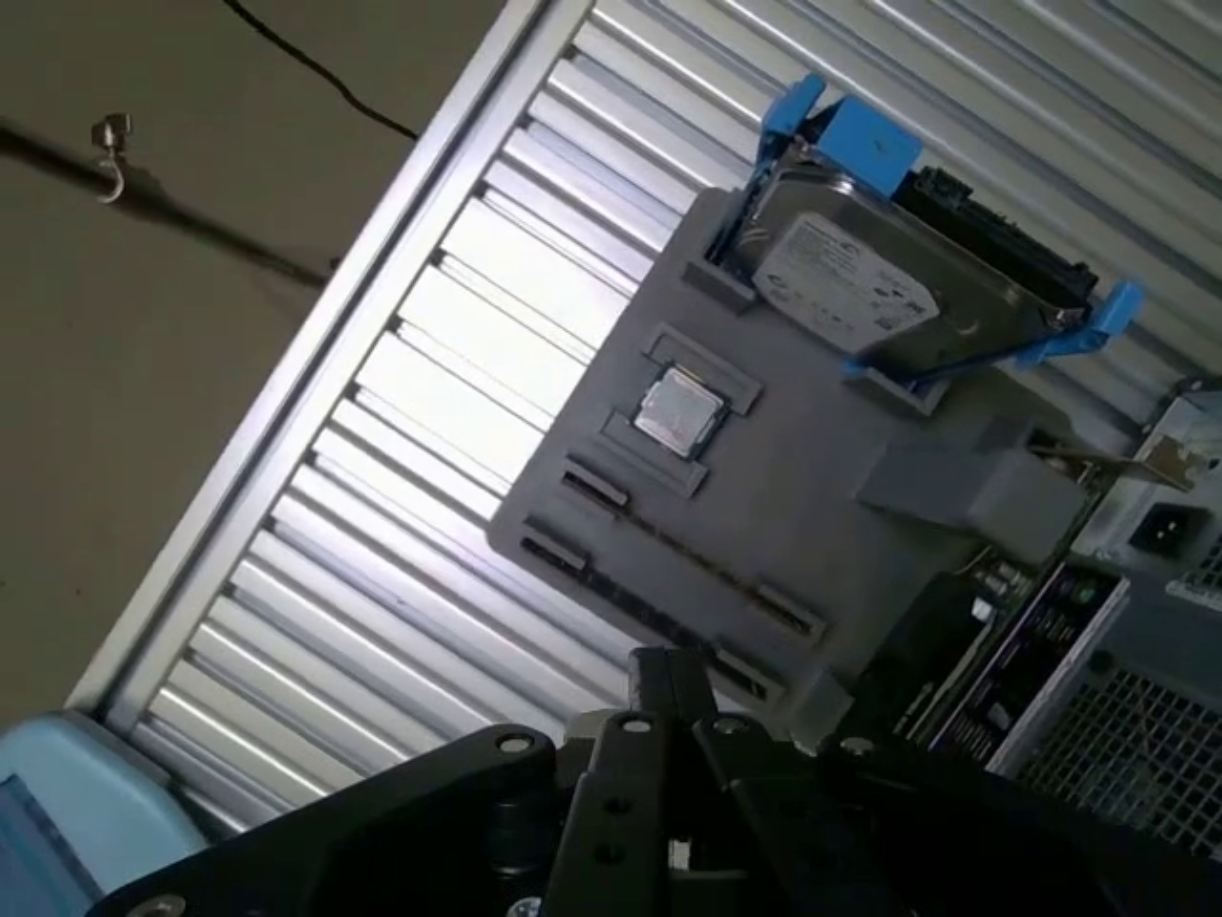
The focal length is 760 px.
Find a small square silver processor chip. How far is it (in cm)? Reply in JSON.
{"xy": [680, 411], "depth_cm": 35.3}
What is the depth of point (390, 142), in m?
1.151
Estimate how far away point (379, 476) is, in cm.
37.6
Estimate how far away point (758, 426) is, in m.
0.364
